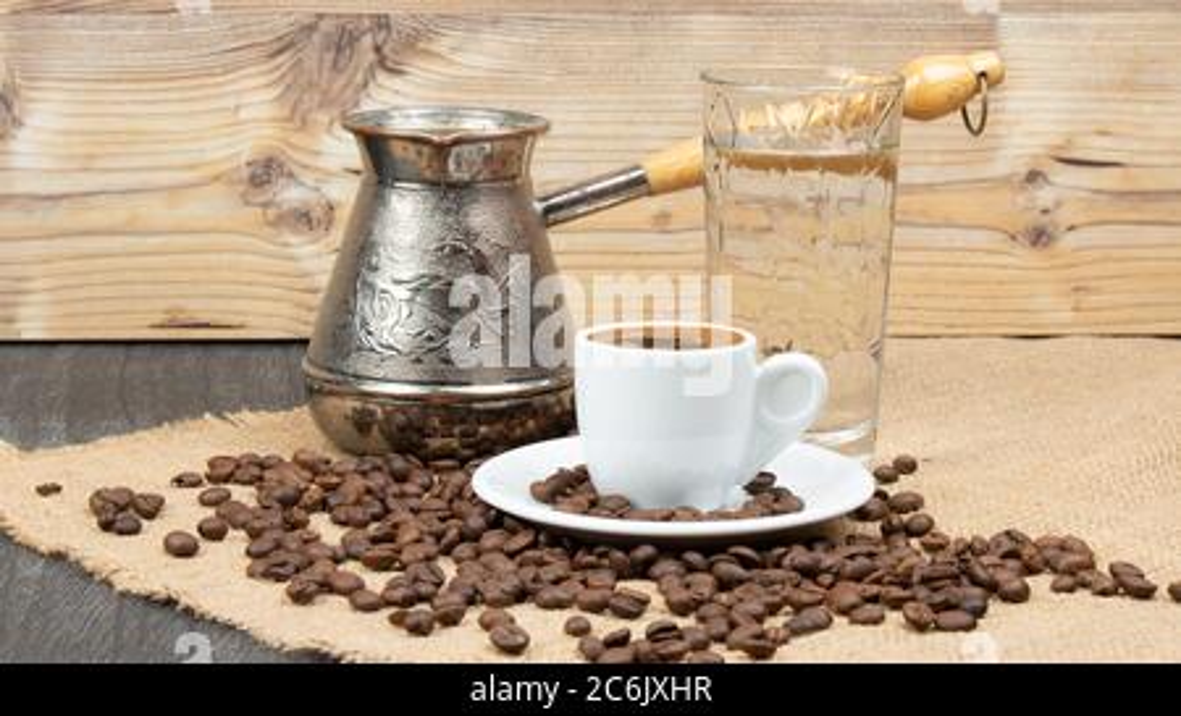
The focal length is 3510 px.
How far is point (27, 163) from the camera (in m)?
1.36
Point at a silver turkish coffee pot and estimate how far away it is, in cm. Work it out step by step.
Location: (505, 247)
Opposite edges: (305, 373), (993, 53)
Apparent span = sqrt((993 - 305)^2 + (373 - 53)^2) = 759 px
Actual span ≈ 24.8 cm
Depth = focal length * actual span / apparent span = 3510 * 24.8 / 759 = 114.7 cm
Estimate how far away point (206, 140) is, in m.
1.36
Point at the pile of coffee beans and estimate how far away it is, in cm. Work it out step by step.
Location: (597, 583)
Opposite edges: (101, 520), (1179, 599)
Apparent span = sqrt((1179 - 101)^2 + (599 - 520)^2) = 1081 px
Actual span ≈ 31.5 cm
Depth = focal length * actual span / apparent span = 3510 * 31.5 / 1081 = 102.3 cm
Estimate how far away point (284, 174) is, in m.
1.36
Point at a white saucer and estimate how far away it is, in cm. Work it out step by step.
Location: (793, 473)
Opposite edges: (478, 494), (872, 494)
Apparent span = 872 - 478 = 394 px
Actual span ≈ 12.2 cm
Depth = focal length * actual span / apparent span = 3510 * 12.2 / 394 = 108.7 cm
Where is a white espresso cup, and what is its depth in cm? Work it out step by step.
Location: (686, 410)
Opposite edges: (578, 413), (822, 405)
Apparent span = sqrt((822 - 578)^2 + (413 - 405)^2) = 244 px
Actual span ≈ 7.4 cm
Depth = focal length * actual span / apparent span = 3510 * 7.4 / 244 = 106.5 cm
